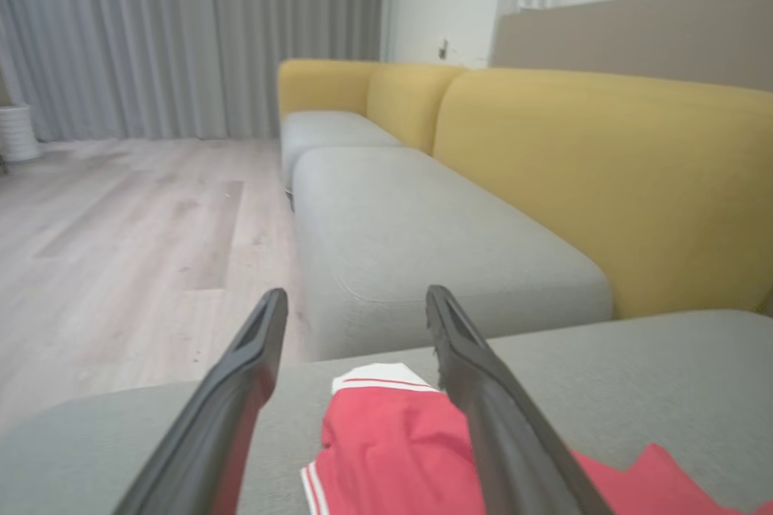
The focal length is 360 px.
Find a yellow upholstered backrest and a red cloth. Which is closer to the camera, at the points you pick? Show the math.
Yellow upholstered backrest: at (666, 169), depth ≈ 62.5 cm
Red cloth: at (393, 468), depth ≈ 25.9 cm
Depths: 25.9 < 62.5
Closer to the camera: red cloth
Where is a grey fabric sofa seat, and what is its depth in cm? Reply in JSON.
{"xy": [680, 380], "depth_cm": 39.2}
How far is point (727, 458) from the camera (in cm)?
30.1
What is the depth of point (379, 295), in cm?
60.3
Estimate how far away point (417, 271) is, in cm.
64.2
